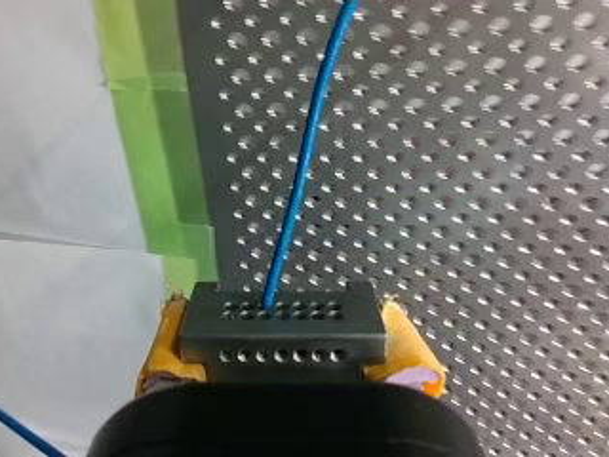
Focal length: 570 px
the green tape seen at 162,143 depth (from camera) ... 37 centimetres
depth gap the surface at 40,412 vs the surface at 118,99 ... 19 centimetres
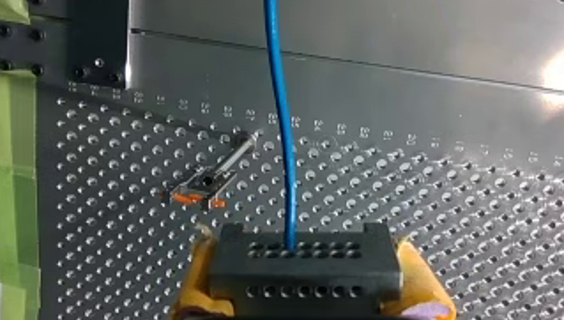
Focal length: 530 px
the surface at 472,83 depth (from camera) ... 43 centimetres
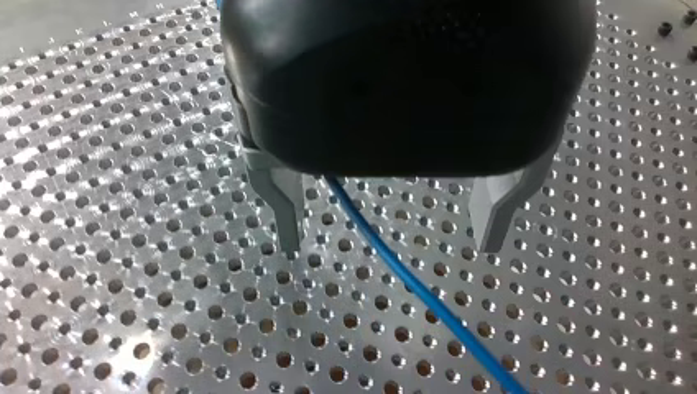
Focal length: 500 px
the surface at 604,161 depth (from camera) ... 33 centimetres
